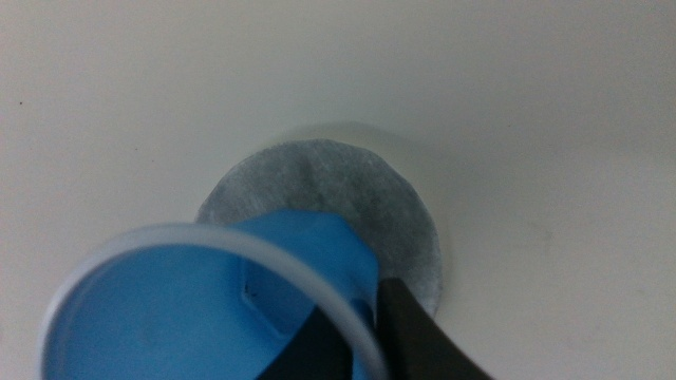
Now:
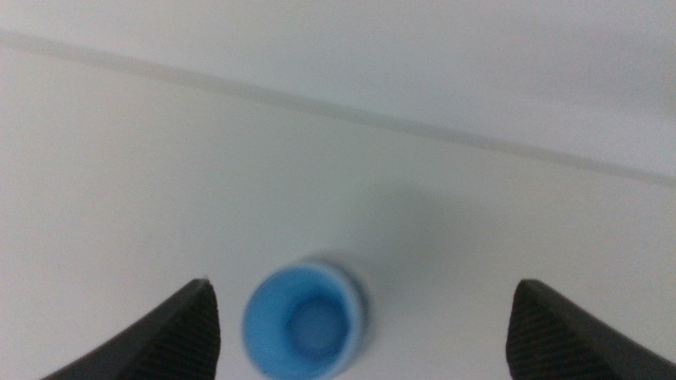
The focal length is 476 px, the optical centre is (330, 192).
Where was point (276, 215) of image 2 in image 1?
[211, 40]
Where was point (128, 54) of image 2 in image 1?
out of view
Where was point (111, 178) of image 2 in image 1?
out of view
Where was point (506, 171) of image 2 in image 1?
out of view
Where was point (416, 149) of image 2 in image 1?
out of view
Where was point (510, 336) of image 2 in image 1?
on the gripper
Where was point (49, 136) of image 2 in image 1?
out of view
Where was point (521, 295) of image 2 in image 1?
on the gripper
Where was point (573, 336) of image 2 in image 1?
on the gripper
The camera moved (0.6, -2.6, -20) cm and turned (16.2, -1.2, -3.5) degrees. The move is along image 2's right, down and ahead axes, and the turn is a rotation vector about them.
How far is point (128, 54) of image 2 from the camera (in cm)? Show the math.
In image 1: out of view, so can't triangulate
Depth ≈ 40.8 cm
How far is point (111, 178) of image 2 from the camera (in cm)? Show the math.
In image 1: out of view, so can't triangulate
Depth ≈ 41.8 cm
